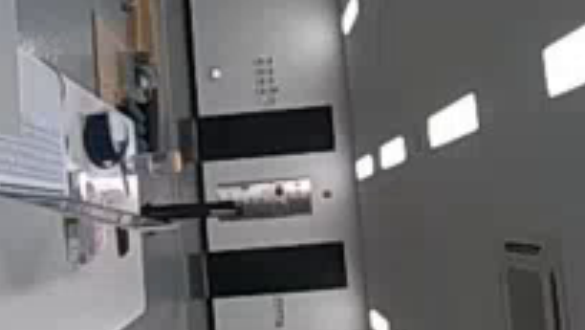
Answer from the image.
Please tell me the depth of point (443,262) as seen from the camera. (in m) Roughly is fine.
~5.67 m
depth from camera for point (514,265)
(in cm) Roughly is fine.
~416 cm
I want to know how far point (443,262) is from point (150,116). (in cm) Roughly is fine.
~290 cm
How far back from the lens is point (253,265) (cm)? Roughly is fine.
~904 cm
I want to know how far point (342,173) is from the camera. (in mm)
~9119 mm
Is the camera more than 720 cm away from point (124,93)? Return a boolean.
false
